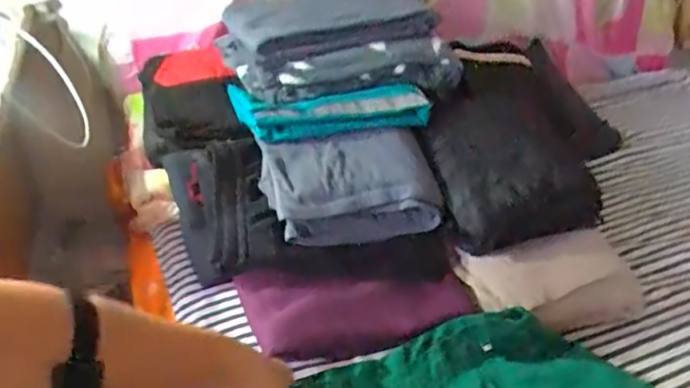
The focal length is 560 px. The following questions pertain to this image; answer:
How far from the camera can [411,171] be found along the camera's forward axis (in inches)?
30.95

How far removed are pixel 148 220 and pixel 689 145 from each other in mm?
1177

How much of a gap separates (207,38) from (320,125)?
43.1 cm

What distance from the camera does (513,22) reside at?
1.347 m

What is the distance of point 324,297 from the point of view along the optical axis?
759mm

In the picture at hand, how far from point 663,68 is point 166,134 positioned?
1414mm

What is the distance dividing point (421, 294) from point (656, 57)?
1216 millimetres

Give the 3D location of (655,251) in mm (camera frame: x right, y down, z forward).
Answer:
(534, 98, 957)

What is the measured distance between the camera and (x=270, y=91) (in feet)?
2.815

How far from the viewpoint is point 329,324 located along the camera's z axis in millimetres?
758

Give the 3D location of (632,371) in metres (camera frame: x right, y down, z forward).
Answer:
(0.389, 0.240, 0.754)

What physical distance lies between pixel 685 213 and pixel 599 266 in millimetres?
386

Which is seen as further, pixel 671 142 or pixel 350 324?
pixel 671 142

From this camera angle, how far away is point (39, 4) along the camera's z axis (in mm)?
912

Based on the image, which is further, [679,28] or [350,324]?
[679,28]

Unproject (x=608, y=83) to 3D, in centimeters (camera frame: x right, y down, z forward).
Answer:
(72.6, -30.3, 153.5)

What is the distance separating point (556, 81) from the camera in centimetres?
130.0

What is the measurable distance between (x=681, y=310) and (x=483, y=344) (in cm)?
35.3

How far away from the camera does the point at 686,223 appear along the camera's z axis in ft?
3.394

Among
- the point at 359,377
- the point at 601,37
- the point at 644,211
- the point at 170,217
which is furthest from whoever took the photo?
the point at 601,37

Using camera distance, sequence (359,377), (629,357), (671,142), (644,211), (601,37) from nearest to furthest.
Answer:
1. (359,377)
2. (629,357)
3. (644,211)
4. (671,142)
5. (601,37)

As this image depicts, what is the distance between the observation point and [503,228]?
2.745ft
